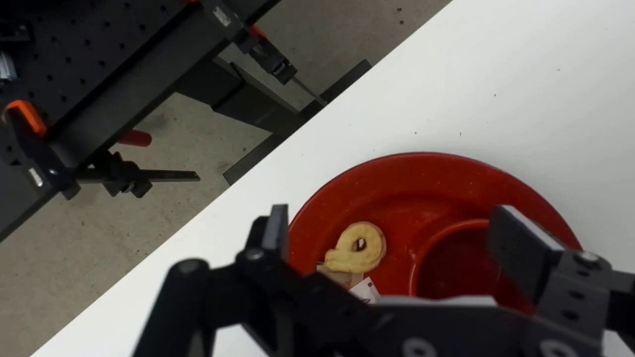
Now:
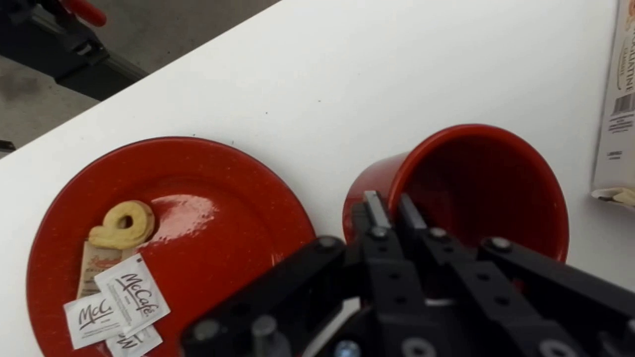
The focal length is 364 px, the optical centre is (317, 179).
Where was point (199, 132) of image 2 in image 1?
[420, 142]
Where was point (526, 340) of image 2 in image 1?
on the gripper
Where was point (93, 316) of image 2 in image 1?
hidden
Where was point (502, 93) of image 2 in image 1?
out of view
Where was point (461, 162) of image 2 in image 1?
out of view
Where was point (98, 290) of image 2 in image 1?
hidden
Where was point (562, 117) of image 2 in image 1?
out of view
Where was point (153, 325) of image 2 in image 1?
hidden
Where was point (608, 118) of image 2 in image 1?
out of view
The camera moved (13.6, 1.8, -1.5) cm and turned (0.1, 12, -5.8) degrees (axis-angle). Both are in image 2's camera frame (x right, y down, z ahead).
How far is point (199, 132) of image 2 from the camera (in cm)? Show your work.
In image 1: (420, 142)
Lens distortion: small
Corrected for the turn = (420, 142) rotated by (-0.1, -12, 5.8) degrees = (344, 150)
Shift in x = 344 - 199 = 145 px
Pixels from centre = 344 - 317 = 27 px
Depth = (focal length * move right - pixels from centre * move ahead) / shift = (364 * 13.6 - 27 * (-1.5)) / 145 = (4950.4 - (-40.5)) / 145 = 4990.9 / 145 = 34.4 cm
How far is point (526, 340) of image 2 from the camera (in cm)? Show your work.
In image 1: it moves with the camera, so can't triangulate
Depth: about 7.5 cm
